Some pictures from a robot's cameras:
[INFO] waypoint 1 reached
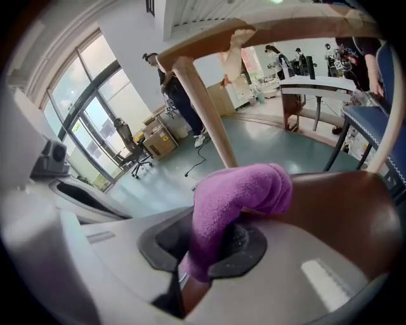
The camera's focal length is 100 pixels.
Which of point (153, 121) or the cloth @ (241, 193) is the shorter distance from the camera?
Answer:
cloth @ (241, 193)
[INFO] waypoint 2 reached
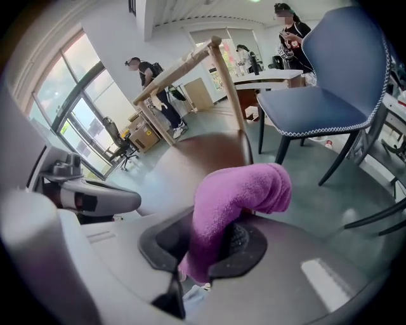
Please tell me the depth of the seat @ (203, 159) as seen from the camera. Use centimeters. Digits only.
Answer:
28
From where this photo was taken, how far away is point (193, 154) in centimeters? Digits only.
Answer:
31
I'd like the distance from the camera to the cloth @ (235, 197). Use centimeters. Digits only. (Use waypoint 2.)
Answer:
6
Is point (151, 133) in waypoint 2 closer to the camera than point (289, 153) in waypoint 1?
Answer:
No.
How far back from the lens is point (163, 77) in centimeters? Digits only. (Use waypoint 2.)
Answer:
26
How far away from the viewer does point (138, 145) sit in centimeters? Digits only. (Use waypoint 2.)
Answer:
178
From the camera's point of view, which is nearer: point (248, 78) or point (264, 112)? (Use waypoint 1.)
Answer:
point (264, 112)
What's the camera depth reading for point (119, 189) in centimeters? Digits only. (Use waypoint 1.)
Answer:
198
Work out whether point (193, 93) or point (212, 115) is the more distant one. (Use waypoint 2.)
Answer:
point (193, 93)
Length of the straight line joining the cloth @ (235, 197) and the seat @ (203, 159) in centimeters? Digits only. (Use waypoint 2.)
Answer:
22
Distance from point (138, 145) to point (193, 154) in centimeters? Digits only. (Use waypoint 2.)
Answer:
204
